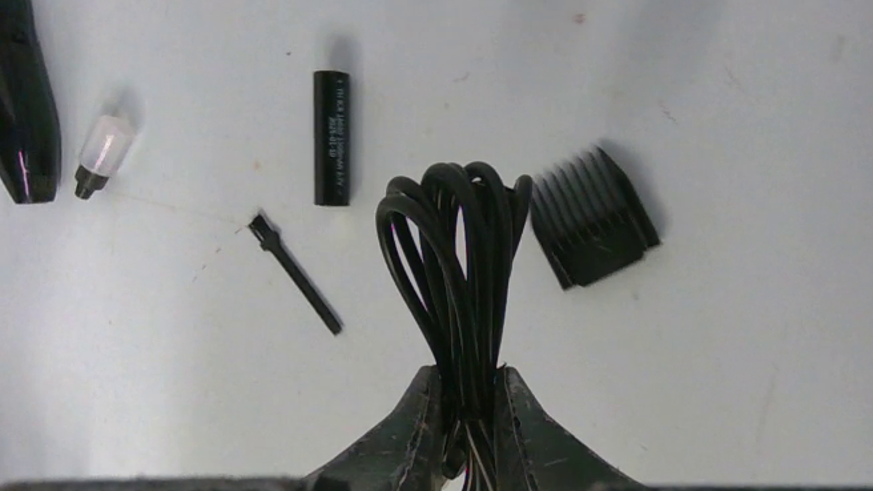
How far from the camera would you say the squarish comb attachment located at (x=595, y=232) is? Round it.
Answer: 26 centimeters
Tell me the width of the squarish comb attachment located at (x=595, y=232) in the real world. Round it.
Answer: 5 centimeters
